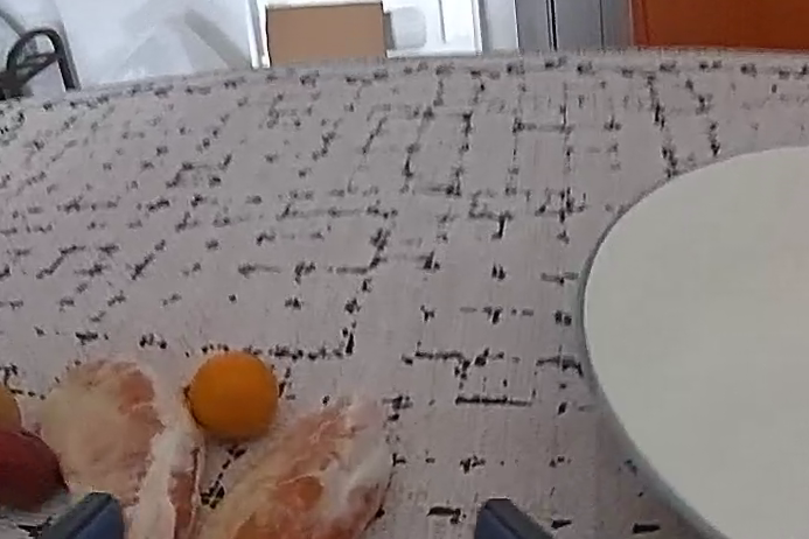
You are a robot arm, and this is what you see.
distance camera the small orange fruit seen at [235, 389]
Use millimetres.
In this image, the depth of the small orange fruit seen at [235, 389] is roughly 240 mm.

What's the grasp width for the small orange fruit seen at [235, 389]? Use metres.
The real-world width of the small orange fruit seen at [235, 389] is close to 0.026 m.

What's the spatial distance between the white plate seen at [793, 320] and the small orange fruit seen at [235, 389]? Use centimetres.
The small orange fruit seen at [235, 389] lies at a distance from the white plate seen at [793, 320] of about 16.6 cm.

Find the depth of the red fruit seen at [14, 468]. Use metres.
Seen from the camera, the red fruit seen at [14, 468] lies at a depth of 0.229 m.

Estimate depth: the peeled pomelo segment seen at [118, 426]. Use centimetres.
In camera coordinates, the peeled pomelo segment seen at [118, 426] has a depth of 23.4 cm.

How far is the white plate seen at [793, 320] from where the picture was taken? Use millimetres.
The white plate seen at [793, 320] has a depth from the camera of 229 mm.

